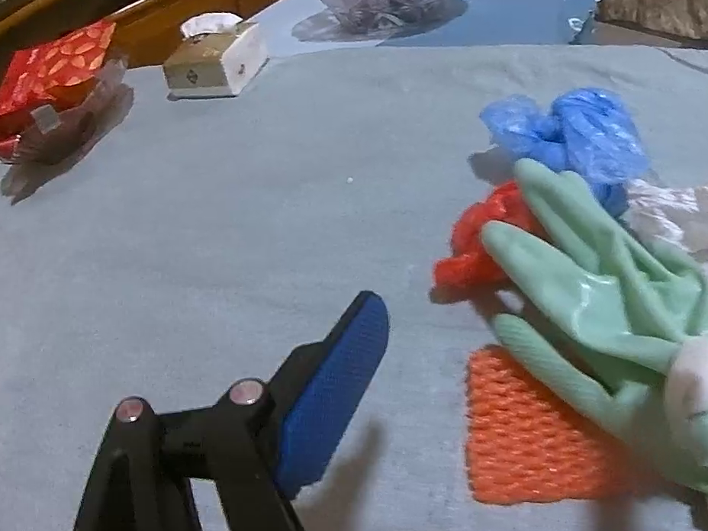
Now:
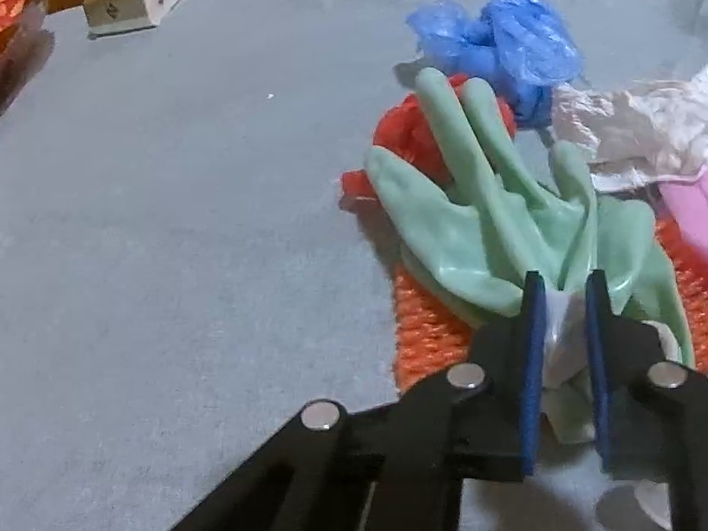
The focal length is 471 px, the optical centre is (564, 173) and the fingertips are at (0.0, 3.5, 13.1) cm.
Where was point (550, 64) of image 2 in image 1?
[617, 162]
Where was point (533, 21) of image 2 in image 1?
[601, 118]
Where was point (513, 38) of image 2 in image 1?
[582, 136]
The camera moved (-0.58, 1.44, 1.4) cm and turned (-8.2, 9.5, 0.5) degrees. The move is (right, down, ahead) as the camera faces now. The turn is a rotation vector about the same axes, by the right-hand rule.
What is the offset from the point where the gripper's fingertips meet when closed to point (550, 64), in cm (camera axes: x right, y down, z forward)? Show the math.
In image 1: (617, 162)
Lens distortion: small
With the camera's turn undone = (617, 162) rotated by (8.2, -9.5, -0.5) degrees = (538, 94)
Parallax in y = 94 - 64 = 30 px
Pixels from centre = 94 - 173 = -79 px
Depth = (focal length × move down - pixels from centre × move ahead) / parallax = (471 × 1.44 - (-79) × 1.4) / 30 = (678.24 - (-110.6)) / 30 = 788.84 / 30 = 26.3 cm
Right of the camera = (x - centre x) × depth / focal length = (550 - 564) × 26.3 / 471 = -0.8 cm
Down from the camera = (y - centre y) × depth / focal length = (64 - 173) × 26.3 / 471 = -6.1 cm
Offset = (right, down, depth) - fingertips = (-0.8, -6.1, 26.3) - (0.0, 3.5, 13.1) = (-0.8, -9.6, 13.2) cm
Is that point where the fingertips would close? no
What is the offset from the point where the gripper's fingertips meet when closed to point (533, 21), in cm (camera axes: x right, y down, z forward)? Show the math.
In image 1: (601, 118)
Lens distortion: too large to triangulate
Depth by eye ≈ 26.7 cm
Right of the camera ≈ -1.8 cm
Down from the camera ≈ -8.9 cm
Offset = (right, down, depth) - fingertips = (-1.8, -8.9, 26.7) - (0.0, 3.5, 13.1) = (-1.8, -12.4, 13.6) cm
Is that point where the fingertips would close? no
